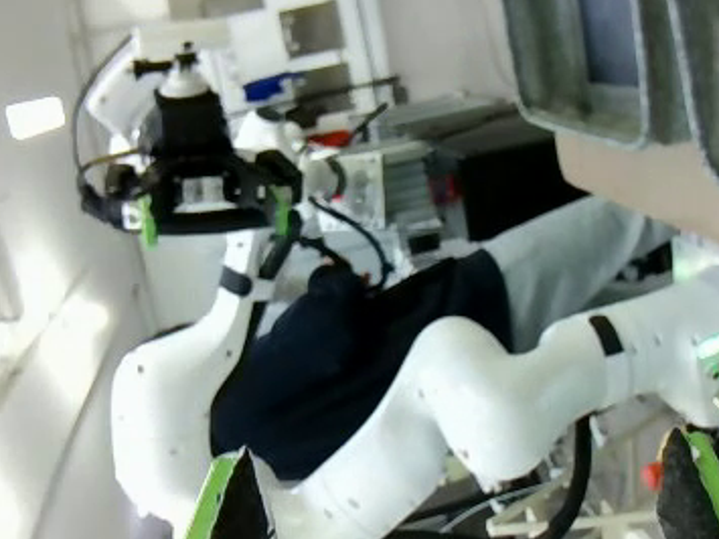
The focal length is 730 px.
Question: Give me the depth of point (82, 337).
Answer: 14 feet

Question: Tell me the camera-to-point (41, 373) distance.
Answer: 11 feet

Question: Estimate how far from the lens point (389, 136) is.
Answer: 9 feet

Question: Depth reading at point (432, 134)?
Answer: 7 feet

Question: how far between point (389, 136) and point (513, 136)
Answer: 3 feet

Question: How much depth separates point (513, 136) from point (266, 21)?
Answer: 13 feet

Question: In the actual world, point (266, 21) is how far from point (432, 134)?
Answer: 14 feet

